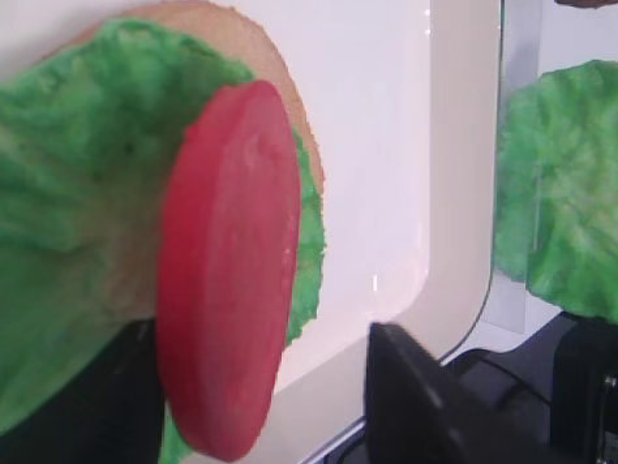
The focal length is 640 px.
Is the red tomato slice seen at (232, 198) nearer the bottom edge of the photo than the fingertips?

No.

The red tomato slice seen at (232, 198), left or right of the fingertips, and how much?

Estimate: 0.6 cm left.

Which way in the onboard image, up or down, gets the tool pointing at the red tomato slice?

Go up.

